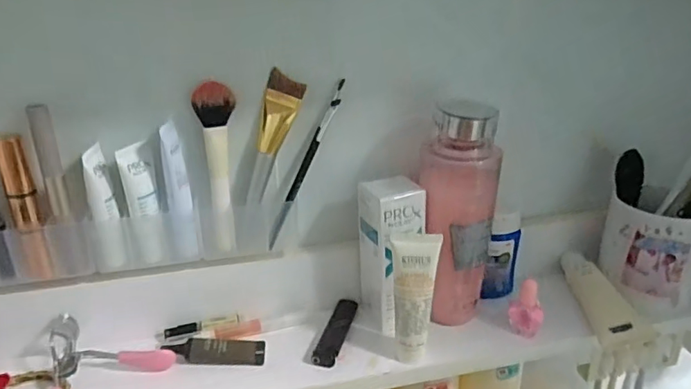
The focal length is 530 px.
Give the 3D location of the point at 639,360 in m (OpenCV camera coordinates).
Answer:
(0.284, 0.161, 0.508)

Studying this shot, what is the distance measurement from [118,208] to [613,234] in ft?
1.397

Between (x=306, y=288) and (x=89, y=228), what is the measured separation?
7.28 inches

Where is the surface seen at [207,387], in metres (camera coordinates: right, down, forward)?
(-0.105, 0.146, 0.399)

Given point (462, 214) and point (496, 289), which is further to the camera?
point (496, 289)

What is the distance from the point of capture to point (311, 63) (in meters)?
0.469

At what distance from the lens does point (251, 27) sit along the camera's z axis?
0.453 meters

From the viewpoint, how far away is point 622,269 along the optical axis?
47.3 cm

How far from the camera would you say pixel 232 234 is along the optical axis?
0.422 metres

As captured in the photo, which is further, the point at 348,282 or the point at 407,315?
the point at 348,282

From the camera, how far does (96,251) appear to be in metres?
0.399

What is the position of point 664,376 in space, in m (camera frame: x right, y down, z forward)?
(0.492, 0.281, 0.811)

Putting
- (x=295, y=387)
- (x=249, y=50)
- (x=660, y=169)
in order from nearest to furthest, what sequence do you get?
1. (x=295, y=387)
2. (x=249, y=50)
3. (x=660, y=169)

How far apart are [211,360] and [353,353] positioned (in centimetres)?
11.1

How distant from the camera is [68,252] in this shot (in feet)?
1.291

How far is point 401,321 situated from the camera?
401 millimetres

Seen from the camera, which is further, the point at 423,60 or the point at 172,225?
the point at 423,60

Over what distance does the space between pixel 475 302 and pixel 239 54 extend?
0.967ft

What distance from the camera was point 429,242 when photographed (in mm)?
379

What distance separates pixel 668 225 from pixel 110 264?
0.451m

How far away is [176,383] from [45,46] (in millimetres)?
279

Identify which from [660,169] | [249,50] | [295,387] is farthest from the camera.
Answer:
[660,169]

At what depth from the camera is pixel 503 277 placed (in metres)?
0.484
